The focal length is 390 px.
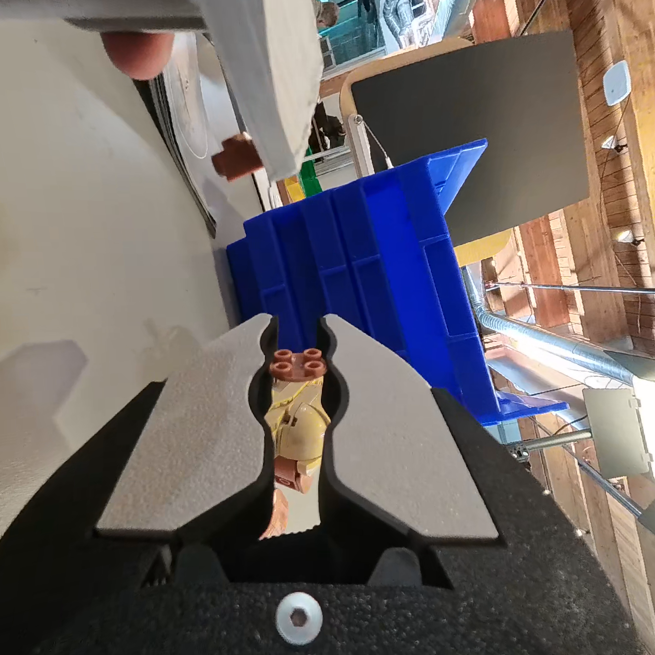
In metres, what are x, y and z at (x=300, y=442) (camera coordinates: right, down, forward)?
(-0.014, 0.057, 0.188)

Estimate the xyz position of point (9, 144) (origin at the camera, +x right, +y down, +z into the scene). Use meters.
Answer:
(-0.118, -0.067, 0.139)

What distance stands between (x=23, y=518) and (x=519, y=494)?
0.281 ft

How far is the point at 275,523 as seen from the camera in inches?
6.68

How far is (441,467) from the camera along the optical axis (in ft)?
0.249

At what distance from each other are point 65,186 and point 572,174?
2.773ft

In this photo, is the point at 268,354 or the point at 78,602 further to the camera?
the point at 268,354

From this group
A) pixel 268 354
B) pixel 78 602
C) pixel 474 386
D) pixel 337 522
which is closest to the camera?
pixel 78 602

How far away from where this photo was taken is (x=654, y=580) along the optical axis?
4497mm

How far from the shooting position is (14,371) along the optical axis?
115 millimetres

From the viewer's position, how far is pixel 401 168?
1.015ft

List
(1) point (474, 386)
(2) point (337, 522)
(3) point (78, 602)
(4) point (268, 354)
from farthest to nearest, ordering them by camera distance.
(1) point (474, 386) → (4) point (268, 354) → (2) point (337, 522) → (3) point (78, 602)

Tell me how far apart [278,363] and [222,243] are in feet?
0.893

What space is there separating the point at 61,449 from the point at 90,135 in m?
0.155

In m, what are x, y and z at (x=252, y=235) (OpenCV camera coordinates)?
(-0.065, -0.075, 0.325)

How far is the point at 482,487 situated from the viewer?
2.86 inches

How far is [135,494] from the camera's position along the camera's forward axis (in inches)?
2.54

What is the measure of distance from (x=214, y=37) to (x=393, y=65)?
26.71 inches

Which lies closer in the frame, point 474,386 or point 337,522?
point 337,522

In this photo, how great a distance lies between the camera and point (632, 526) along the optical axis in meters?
4.852

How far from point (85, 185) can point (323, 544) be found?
185 millimetres

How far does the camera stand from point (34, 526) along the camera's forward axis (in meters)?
0.058
